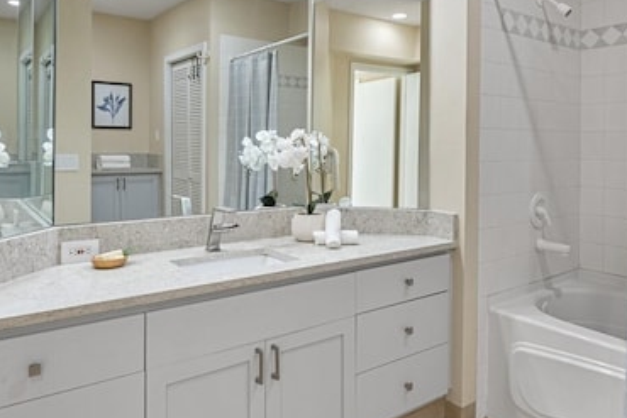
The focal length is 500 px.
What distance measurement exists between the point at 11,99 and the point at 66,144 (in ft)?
0.94

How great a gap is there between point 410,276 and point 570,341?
28.0 inches

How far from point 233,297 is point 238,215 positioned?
678mm

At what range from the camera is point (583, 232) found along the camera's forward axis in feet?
9.86

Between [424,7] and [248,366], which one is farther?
[424,7]

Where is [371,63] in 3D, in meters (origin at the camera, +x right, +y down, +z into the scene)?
(0.32, -0.79, 2.61)

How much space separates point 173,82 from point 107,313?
3.61 feet

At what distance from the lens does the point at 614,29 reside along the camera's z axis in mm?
2727

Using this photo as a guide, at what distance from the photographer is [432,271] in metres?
2.31

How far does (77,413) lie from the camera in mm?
1483

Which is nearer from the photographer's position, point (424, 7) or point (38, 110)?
point (38, 110)

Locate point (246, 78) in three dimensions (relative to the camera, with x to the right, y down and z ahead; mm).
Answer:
(-324, -643, 2408)

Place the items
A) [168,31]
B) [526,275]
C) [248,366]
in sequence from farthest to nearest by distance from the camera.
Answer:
[526,275]
[168,31]
[248,366]

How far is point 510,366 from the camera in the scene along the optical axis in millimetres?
2413

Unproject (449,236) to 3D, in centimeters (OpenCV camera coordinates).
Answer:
(65, 12, 238)

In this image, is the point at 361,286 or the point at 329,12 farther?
the point at 329,12

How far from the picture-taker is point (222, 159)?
2.37m

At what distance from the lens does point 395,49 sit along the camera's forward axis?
2.60m

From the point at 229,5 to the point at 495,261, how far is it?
5.92ft

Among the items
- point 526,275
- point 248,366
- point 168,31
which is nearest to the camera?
point 248,366

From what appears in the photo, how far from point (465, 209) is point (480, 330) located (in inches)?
23.8

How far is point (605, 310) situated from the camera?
2784mm

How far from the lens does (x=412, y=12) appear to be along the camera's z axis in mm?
2526
